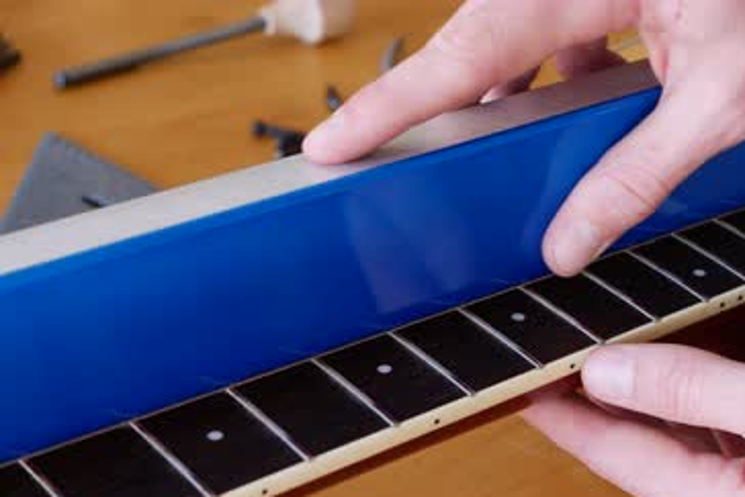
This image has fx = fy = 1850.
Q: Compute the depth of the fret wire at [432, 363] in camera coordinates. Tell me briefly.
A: Close to 53.3 cm.
